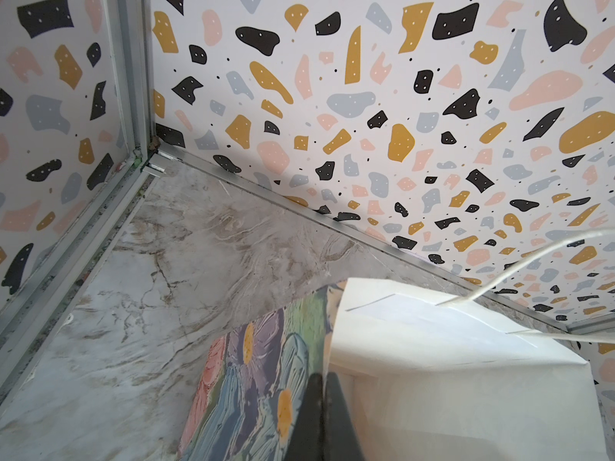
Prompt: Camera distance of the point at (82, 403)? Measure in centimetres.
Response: Approx. 25.4 centimetres.

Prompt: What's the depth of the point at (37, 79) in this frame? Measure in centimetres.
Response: Approx. 25.7 centimetres.

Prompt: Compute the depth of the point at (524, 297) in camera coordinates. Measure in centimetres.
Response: Approx. 67.0 centimetres.

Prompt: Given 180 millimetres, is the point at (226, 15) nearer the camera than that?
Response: Nope.

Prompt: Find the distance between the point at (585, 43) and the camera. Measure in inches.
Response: Approx. 11.1 inches.

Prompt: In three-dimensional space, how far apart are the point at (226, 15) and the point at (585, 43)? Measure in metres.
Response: Approx. 0.405 metres.

